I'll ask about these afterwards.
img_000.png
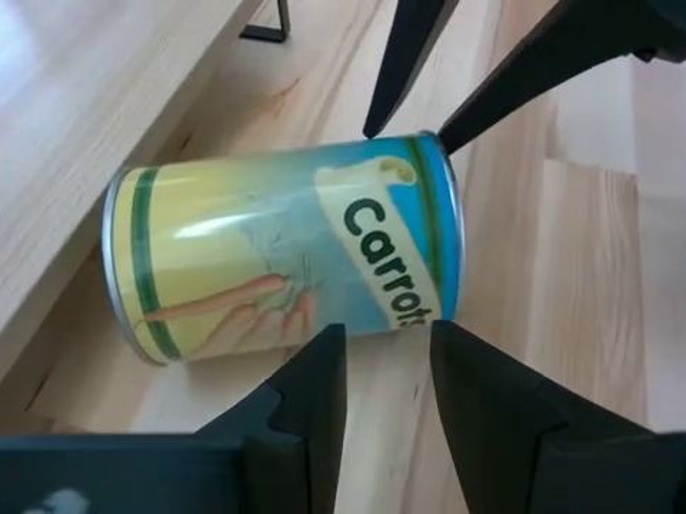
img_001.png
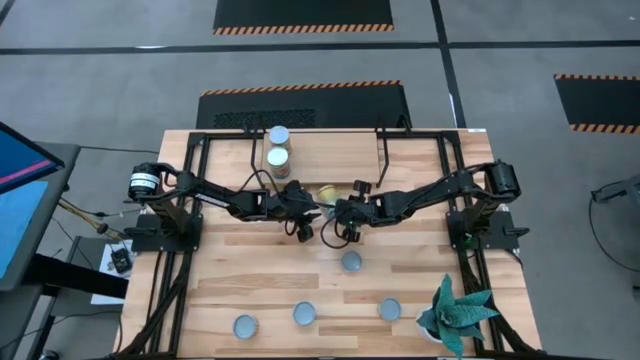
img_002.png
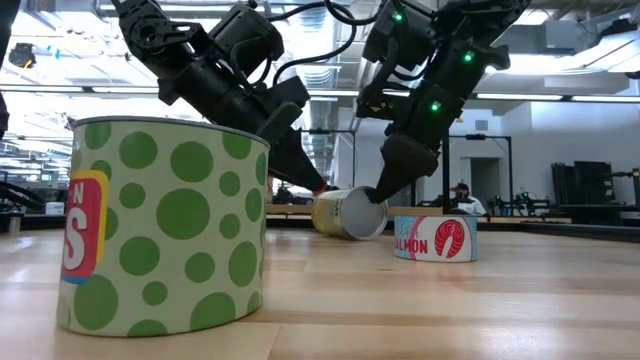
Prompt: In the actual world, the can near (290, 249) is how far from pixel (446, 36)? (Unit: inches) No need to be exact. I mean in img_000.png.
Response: 9 inches

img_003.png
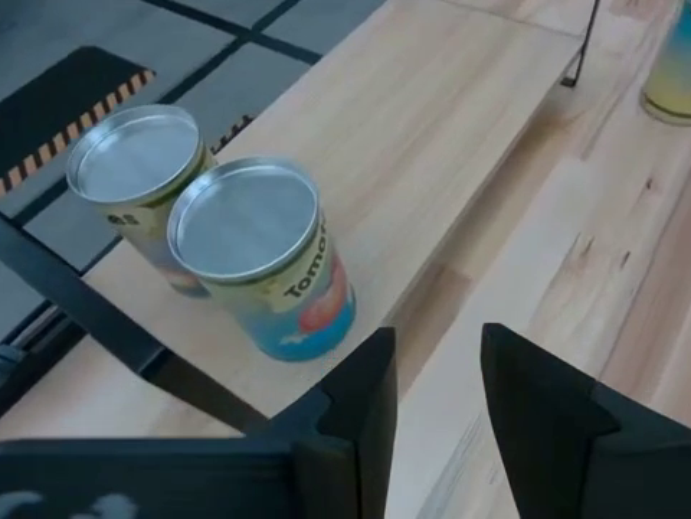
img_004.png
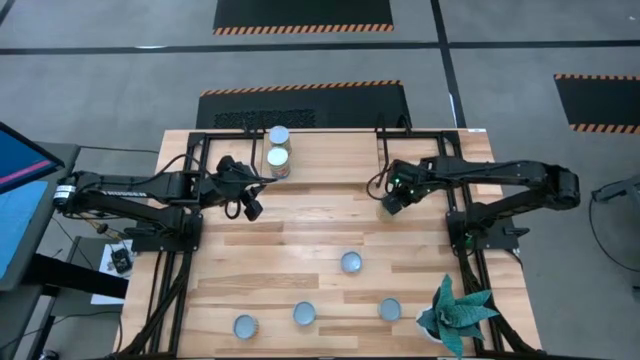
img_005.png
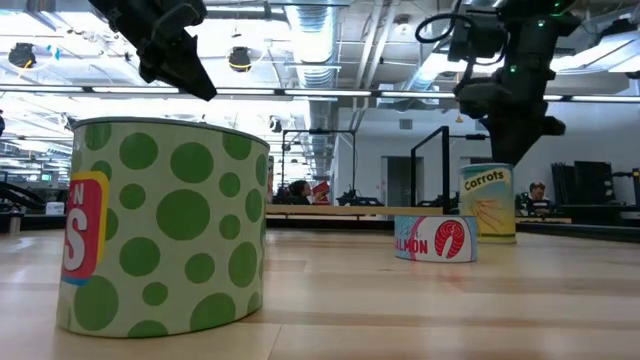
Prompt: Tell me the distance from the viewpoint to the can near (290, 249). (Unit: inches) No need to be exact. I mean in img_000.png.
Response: 5 inches

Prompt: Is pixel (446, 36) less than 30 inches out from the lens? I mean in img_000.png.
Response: yes

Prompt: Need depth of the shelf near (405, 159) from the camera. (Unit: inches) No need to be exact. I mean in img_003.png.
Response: 14 inches

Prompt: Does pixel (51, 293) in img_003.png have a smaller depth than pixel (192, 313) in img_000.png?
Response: no

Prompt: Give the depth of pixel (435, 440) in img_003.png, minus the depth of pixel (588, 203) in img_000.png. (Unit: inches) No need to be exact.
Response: 3 inches

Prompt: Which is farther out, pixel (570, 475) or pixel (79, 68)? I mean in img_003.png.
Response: pixel (79, 68)

